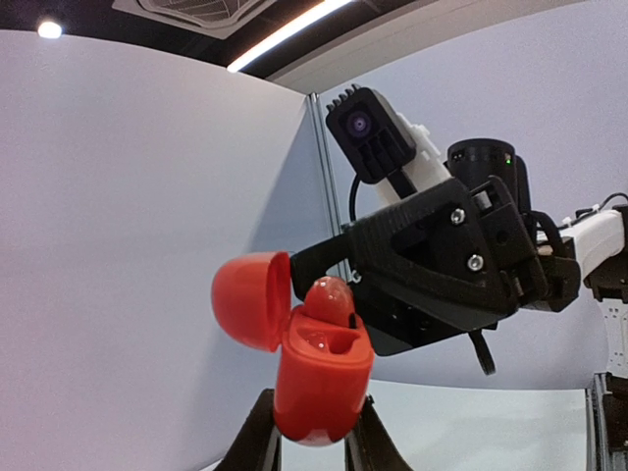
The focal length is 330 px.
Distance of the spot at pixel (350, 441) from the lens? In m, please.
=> approximately 0.073m
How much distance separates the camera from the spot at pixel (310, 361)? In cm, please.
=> approximately 6.4cm
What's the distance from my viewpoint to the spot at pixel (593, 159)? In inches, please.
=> approximately 22.3in
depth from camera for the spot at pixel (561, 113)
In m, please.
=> approximately 0.603m
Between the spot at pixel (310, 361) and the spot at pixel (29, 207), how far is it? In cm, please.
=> approximately 60.0cm
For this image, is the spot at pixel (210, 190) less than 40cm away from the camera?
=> no
